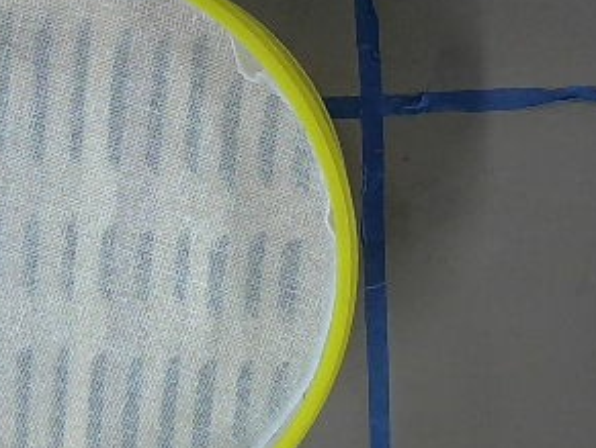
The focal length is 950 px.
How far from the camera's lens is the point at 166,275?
36.5 centimetres

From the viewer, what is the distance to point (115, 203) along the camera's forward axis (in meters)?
0.363

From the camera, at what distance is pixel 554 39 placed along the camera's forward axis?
1.380 ft

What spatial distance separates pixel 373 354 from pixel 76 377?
14.9 cm

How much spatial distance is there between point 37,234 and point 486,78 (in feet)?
0.670

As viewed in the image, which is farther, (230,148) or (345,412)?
(345,412)

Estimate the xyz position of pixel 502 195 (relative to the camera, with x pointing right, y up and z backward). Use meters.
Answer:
(0.094, 0.013, -0.434)

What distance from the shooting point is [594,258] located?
439 mm

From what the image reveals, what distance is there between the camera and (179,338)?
1.197 ft

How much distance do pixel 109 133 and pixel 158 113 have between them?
0.020 m

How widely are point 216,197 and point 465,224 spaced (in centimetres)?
13.0

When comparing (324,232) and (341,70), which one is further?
(341,70)

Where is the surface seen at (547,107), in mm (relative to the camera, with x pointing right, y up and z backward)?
(113, 53, -426)

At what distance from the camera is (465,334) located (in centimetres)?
44.7

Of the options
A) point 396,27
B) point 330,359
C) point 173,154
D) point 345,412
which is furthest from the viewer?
point 345,412

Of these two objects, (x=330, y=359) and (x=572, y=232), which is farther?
(x=572, y=232)

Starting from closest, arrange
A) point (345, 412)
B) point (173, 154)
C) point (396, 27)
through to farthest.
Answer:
point (173, 154) < point (396, 27) < point (345, 412)

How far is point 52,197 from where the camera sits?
0.362 meters

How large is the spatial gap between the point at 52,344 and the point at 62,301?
0.054ft

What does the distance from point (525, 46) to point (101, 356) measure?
0.226 m

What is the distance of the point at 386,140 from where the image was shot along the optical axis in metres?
0.429

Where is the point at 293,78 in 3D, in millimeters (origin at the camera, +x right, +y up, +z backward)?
(-1, 50, -330)

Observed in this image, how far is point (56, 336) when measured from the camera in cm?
36.0
